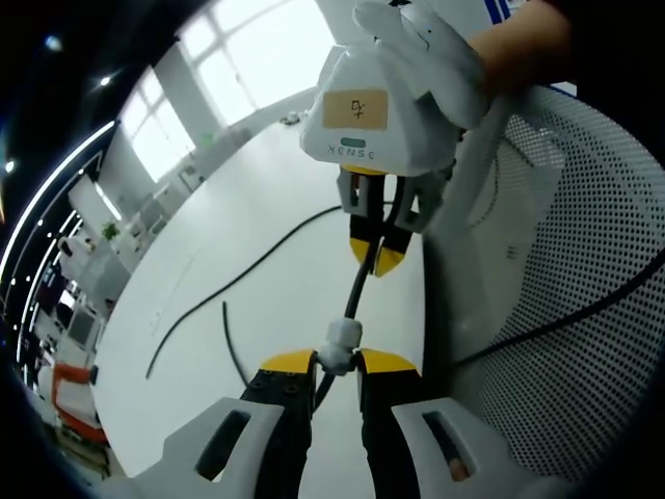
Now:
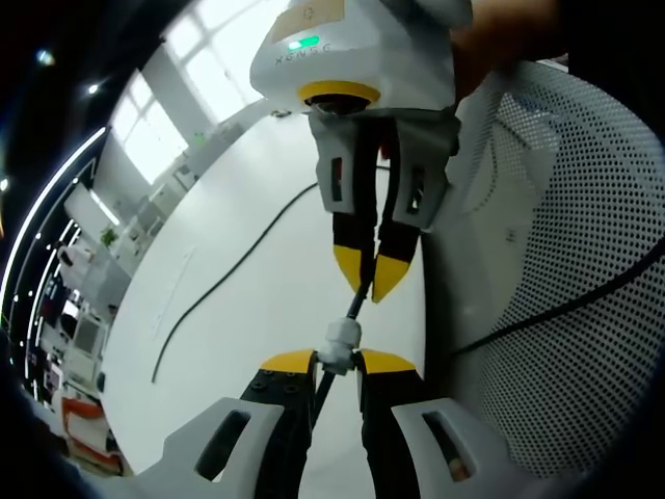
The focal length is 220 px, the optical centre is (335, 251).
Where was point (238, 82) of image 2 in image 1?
[248, 87]
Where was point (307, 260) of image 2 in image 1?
[311, 269]
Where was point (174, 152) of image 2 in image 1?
[180, 152]
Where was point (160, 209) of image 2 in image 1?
[164, 208]
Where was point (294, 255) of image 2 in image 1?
[299, 263]
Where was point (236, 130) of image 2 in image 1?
[244, 135]
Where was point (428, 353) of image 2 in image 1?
[427, 364]
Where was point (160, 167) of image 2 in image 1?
[166, 166]
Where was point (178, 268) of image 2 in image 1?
[180, 268]
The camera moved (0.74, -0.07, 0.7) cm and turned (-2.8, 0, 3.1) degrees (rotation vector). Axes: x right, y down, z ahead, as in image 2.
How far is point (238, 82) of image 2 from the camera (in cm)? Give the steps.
In image 1: (248, 87)
Lens distortion: too large to triangulate
Estimated depth ≈ 173.7 cm
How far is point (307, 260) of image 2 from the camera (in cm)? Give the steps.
In image 1: (311, 269)
Lens distortion: small
Without the rotation = (311, 269) rotated by (2.8, 0, -3.1) degrees = (312, 259)
Disparity in x = 312 - 307 = 5 px, too small to triangulate
Estimated depth ≈ 33.3 cm
